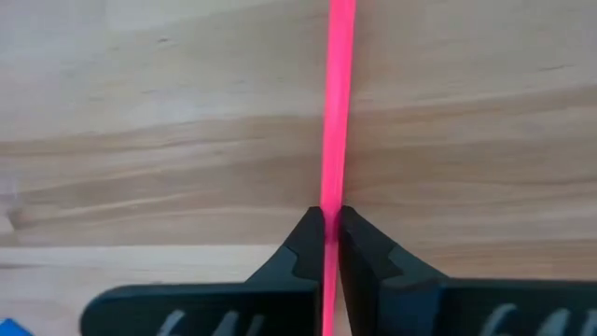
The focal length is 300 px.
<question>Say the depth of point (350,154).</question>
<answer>It's roughly 10.8 centimeters from the lens.</answer>
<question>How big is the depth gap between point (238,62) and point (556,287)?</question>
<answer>About 7.1 centimeters.</answer>
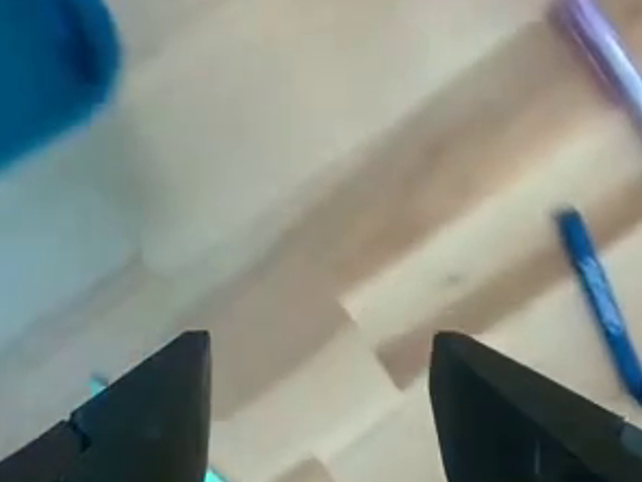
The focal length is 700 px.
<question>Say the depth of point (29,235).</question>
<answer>It's roughly 23.2 centimeters from the lens.</answer>
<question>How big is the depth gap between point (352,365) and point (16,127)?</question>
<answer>About 4.0 centimeters.</answer>
